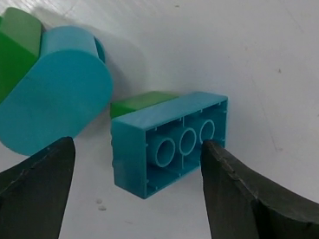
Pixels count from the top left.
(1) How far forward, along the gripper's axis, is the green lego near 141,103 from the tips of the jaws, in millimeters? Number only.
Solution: 27
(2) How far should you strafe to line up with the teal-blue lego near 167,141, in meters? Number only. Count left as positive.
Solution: -0.014
